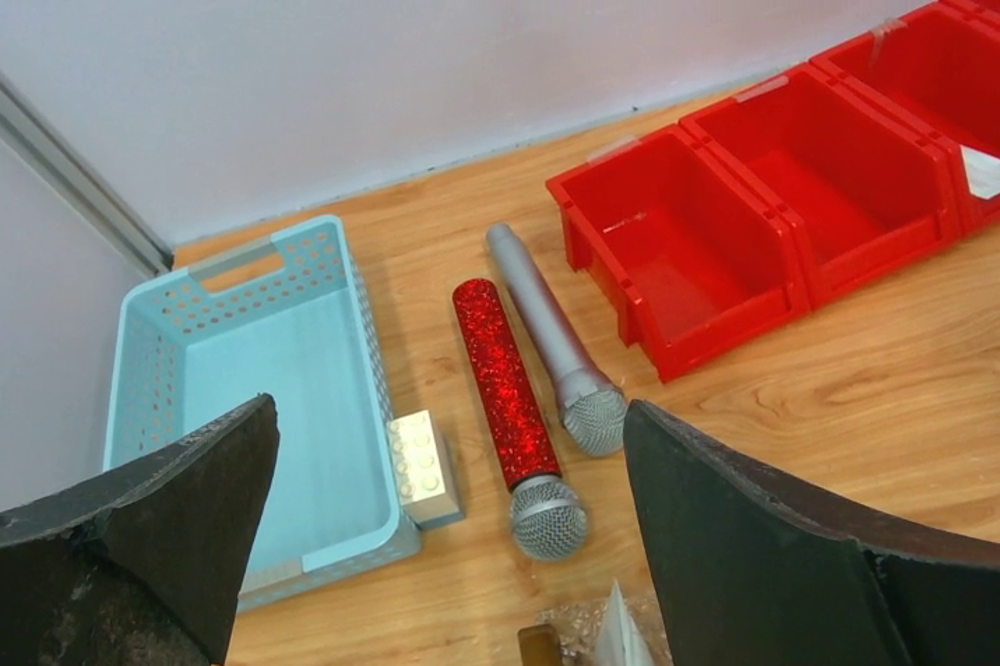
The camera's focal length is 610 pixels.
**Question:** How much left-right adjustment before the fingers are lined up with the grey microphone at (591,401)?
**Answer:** right by 93 millimetres

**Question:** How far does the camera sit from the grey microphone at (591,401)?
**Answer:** 412 millimetres

